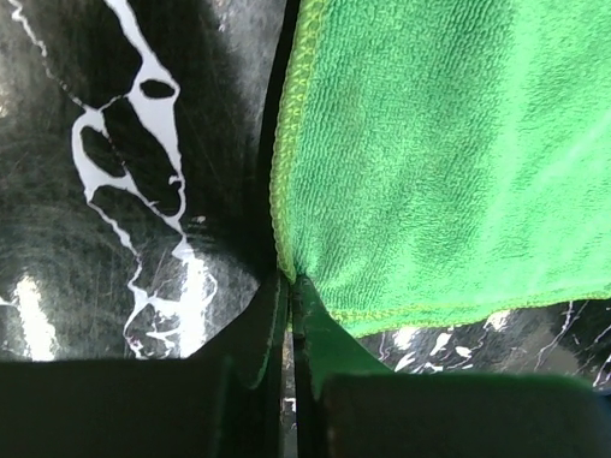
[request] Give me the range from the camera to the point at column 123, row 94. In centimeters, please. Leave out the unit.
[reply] 10
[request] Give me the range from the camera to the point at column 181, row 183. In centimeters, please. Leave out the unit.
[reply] 12
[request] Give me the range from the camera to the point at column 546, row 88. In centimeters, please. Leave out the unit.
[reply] 13
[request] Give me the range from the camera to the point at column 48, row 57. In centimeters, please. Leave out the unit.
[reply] 9
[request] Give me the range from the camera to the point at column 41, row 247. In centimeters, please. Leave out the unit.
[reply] 12
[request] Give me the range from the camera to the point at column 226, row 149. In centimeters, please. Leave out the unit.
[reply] 12
